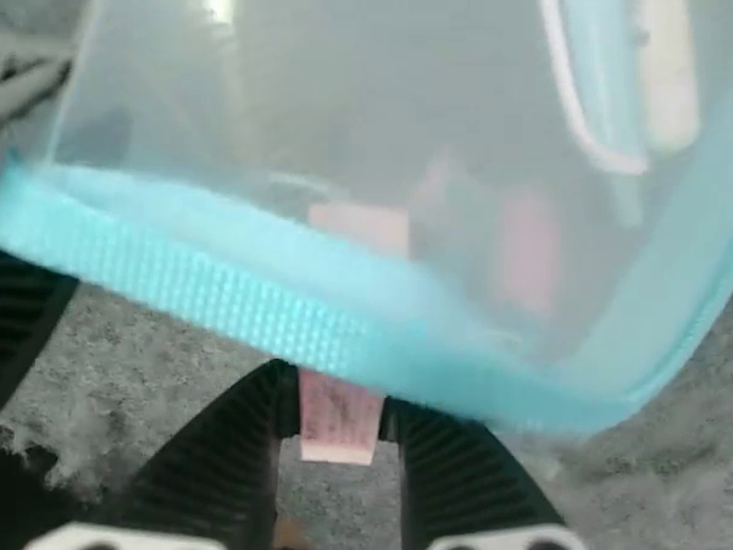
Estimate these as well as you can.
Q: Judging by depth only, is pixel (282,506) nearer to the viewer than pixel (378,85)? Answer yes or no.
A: no
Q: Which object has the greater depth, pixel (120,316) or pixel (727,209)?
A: pixel (120,316)
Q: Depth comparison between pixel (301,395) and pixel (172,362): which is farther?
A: pixel (172,362)
